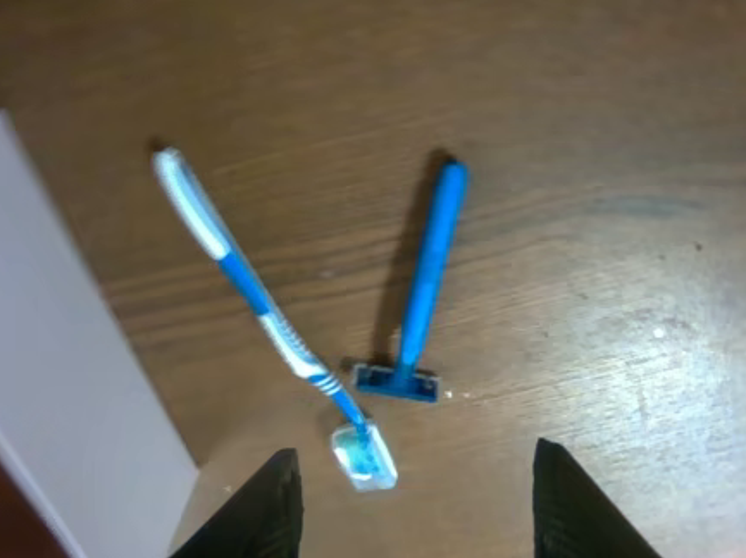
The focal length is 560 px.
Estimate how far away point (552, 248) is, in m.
0.26
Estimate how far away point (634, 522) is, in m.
0.32
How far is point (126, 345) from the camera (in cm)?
26.2
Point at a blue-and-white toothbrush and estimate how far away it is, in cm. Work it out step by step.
Pixel: (360, 450)
Edges: (166, 148), (385, 488)
Size in pixels = √((385 - 166)² + (488 - 148)²) = 404 px
Real size ≈ 19.9 cm
Distance from the camera = focal length · real size / size in pixels = 560 · 19.9 / 404 = 27.6 cm
